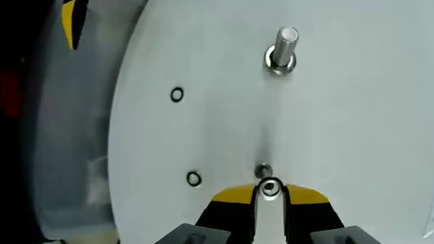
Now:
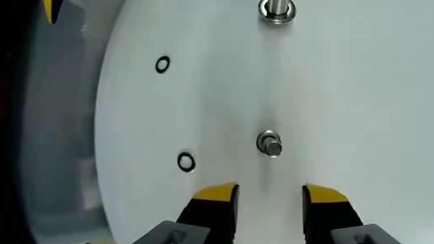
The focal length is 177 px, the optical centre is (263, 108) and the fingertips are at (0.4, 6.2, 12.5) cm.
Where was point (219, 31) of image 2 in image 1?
[228, 72]
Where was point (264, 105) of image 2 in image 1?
[263, 141]
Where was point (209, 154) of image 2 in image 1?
[213, 174]
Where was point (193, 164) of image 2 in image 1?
[199, 181]
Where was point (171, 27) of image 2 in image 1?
[184, 59]
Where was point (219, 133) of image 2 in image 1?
[223, 160]
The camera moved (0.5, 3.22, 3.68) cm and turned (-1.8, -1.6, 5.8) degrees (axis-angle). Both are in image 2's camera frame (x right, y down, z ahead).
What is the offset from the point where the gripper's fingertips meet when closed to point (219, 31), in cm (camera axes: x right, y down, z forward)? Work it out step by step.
Same point in image 1: (228, 72)
Lens distortion: too large to triangulate
Estimated depth ≈ 16.1 cm
Right of the camera ≈ -4.3 cm
Down from the camera ≈ -7.8 cm
From the fingertips = (right, down, depth) − fingertips = (-4.3, -7.8, 16.1) − (0.4, 6.2, 12.5) = (-4.7, -14.0, 3.6) cm
Is that point where the fingertips would close? no
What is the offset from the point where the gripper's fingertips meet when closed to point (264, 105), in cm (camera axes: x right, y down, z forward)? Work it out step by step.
Same point in image 1: (263, 141)
Lens distortion: small
Corrected for the turn = (263, 141) rotated by (1.8, 1.6, -5.8) degrees = (271, 135)
Shift in y = 135 − 105 = 30 px
Pixels from centre = 135 − 108 = 27 px
Depth = (focal length × move down − pixels from centre × move ahead) ÷ shift = (177 × 3.22 − 27 × 3.68) ÷ 30 = (569.94 − 99.36) ÷ 30 = 470.58 ÷ 30 = 15.7 cm
Right of the camera = (x − centre x) × depth ÷ focal length = (264 − 263) × 15.7 ÷ 177 = 0.1 cm
Down from the camera = (y − centre y) × depth ÷ focal length = (105 − 108) × 15.7 ÷ 177 = -0.3 cm
From the fingertips = (right, down, depth) − fingertips = (0.1, -0.3, 15.7) − (0.4, 6.2, 12.5) = (-0.3, -6.5, 3.2) cm
Is that point where the fingertips would close? no
